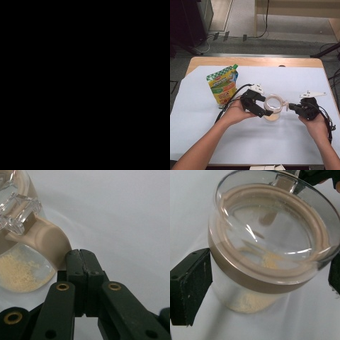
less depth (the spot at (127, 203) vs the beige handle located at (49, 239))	The beige handle located at (49, 239)
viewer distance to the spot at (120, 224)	18.9 cm
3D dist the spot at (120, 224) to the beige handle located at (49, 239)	13.6 cm
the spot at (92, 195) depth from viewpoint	21.7 cm
